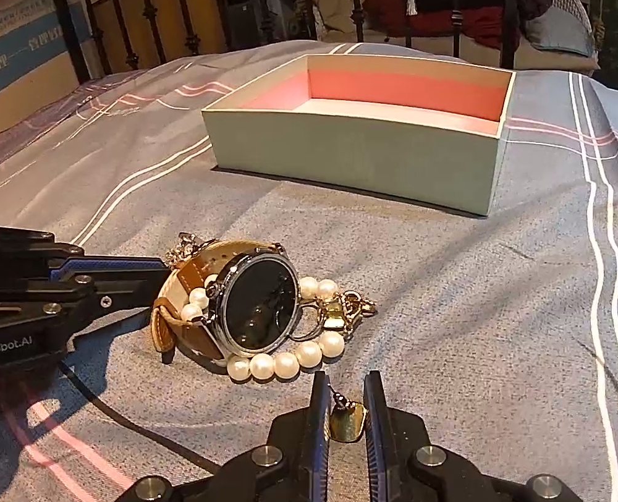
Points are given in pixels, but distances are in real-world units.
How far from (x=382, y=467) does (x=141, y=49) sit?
1202 mm

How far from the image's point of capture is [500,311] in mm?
135

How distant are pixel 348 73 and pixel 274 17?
2.05 meters

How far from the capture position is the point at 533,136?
0.850ft

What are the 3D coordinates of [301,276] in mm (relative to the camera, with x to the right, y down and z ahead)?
(-3, 12, 173)

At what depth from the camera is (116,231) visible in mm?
226

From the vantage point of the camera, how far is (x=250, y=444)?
0.361ft

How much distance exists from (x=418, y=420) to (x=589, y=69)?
149.2 cm

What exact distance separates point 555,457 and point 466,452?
0.03 m

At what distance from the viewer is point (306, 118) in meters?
0.21

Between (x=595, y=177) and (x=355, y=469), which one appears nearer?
(x=355, y=469)

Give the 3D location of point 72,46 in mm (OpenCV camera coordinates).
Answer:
(-793, -689, 948)

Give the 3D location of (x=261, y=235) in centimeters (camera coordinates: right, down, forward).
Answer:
(-2.5, -0.9, 20.2)

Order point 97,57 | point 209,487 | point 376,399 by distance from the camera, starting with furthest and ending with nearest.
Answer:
1. point 97,57
2. point 376,399
3. point 209,487

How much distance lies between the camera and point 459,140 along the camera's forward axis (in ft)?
0.57

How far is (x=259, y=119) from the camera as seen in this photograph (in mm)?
231

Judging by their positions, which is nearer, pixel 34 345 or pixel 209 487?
pixel 209 487

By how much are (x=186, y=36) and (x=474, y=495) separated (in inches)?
43.74

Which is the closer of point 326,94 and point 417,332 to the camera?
point 417,332

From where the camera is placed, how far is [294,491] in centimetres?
6.5

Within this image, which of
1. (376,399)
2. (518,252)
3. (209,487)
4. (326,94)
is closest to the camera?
(209,487)

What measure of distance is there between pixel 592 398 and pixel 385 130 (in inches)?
6.31

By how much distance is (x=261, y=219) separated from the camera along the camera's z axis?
21.4cm
